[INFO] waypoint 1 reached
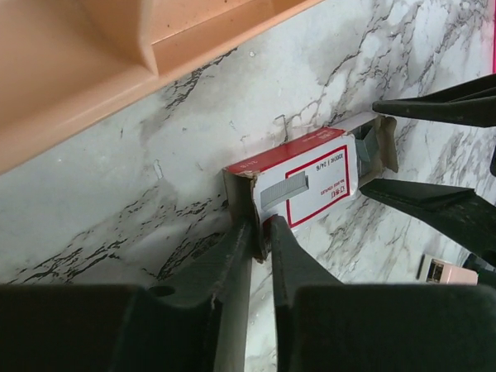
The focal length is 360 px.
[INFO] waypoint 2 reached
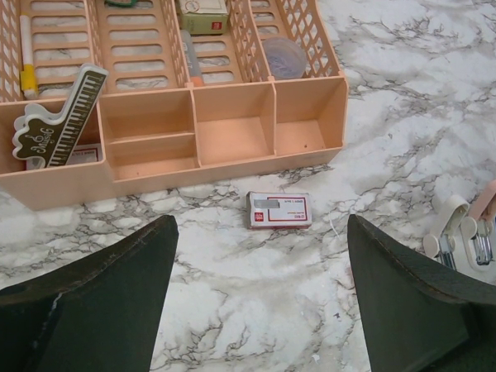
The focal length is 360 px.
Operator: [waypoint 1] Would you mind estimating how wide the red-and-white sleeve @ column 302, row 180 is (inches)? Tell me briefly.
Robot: Close to 1.4 inches.
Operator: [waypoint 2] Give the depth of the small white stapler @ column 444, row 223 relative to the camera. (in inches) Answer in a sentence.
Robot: That's 15.7 inches.
